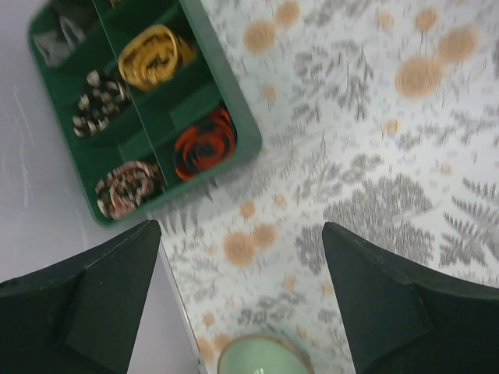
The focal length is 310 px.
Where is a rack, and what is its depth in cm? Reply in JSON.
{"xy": [129, 139], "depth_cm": 46.0}
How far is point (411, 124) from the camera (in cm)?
30.8
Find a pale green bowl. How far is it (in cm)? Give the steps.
Pixel: (252, 354)
Endpoints: (221, 354), (304, 354)
Apparent size = 304 - 221 = 83 px
Actual size ≈ 9.6 cm
Depth = focal length · actual size / apparent size = 310 · 9.6 / 83 = 35.9 cm
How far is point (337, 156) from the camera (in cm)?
34.1
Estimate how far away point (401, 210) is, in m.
0.319
